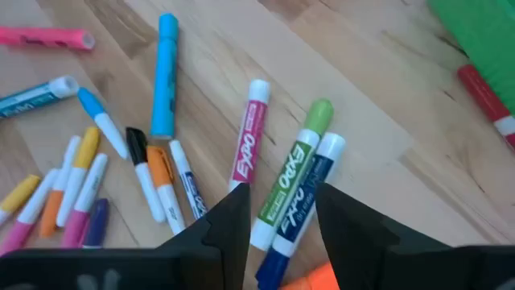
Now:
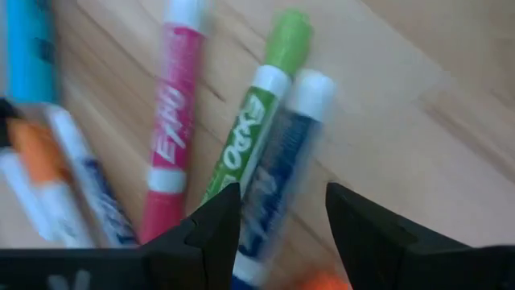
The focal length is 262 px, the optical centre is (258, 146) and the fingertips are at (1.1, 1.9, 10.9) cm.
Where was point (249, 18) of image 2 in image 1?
[296, 99]
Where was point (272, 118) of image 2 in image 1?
[308, 159]
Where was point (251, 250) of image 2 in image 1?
[286, 233]
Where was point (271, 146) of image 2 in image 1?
[306, 174]
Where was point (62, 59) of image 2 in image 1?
[178, 112]
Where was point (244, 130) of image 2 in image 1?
[292, 165]
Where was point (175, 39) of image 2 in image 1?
[252, 107]
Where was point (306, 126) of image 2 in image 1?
[326, 164]
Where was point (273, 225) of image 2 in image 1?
[300, 218]
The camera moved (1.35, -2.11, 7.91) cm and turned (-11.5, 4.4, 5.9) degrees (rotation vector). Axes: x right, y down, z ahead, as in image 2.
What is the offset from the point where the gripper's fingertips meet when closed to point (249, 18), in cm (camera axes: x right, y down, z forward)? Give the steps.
Same point in image 1: (296, 99)
Lens distortion: small
With the camera's turn undone = (296, 99) rotated by (11.5, -4.4, -5.9) degrees = (269, 40)
Shift in y = 40 - 18 = 22 px
Pixels from centre = 40 - 146 = -106 px
Depth = (focal length * move down - pixels from centre * move ahead) / shift = (262 * (-2.11) - (-106) * 7.91) / 22 = (-552.82 - (-838.46)) / 22 = 285.64 / 22 = 13.0 cm
Right of the camera = (x - centre x) * depth / focal length = (249 - 258) * 13.0 / 262 = -0.4 cm
Down from the camera = (y - centre y) * depth / focal length = (18 - 146) * 13.0 / 262 = -6.4 cm
From the fingertips = (right, down, depth) - fingertips = (-0.4, -6.4, 13.0) - (1.1, 1.9, 10.9) = (-1.5, -8.3, 2.1) cm
Between the fingers? no
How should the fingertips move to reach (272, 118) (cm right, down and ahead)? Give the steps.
Same point in image 1: (308, 159)
Lens distortion: small, but there's too little parallax to triangulate reliably
Depth by eye: about 11.4 cm
Right of the camera = (x - centre x) * depth / focal length = (272 - 258) * 11.4 / 262 = 0.6 cm
Down from the camera = (y - centre y) * depth / focal length = (118 - 146) * 11.4 / 262 = -1.2 cm
From the fingertips = (right, down, depth) - fingertips = (0.6, -1.2, 11.4) - (1.1, 1.9, 10.9) = (-0.5, -3.1, 0.5) cm
Between the fingers? no
